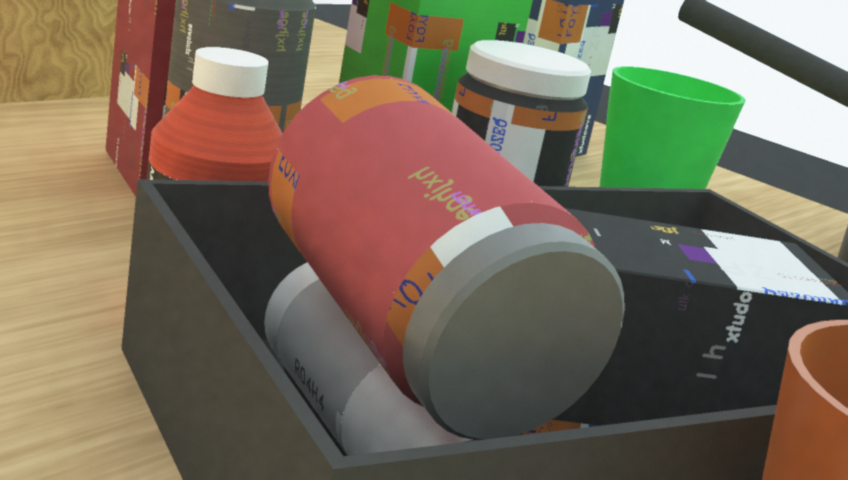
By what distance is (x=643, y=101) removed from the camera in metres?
0.677

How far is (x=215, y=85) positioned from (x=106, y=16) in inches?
14.42

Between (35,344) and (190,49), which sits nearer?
(35,344)

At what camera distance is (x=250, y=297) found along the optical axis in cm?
45.7

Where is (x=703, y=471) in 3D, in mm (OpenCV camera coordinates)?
(85, 70, 325)

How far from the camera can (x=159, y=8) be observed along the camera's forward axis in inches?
22.20

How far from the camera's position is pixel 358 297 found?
12.81 inches

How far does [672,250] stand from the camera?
0.439m

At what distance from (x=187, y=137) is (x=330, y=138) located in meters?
0.100

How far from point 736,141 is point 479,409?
4.961 m

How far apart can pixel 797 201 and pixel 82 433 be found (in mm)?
658

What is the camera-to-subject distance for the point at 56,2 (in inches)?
28.68

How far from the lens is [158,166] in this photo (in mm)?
444

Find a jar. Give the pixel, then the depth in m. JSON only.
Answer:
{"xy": [445, 258], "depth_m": 0.303}

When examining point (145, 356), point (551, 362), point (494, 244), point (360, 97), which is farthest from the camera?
point (145, 356)

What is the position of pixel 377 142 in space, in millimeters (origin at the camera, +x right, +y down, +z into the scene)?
(-15, -32, 347)

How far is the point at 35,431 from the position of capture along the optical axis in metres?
0.381
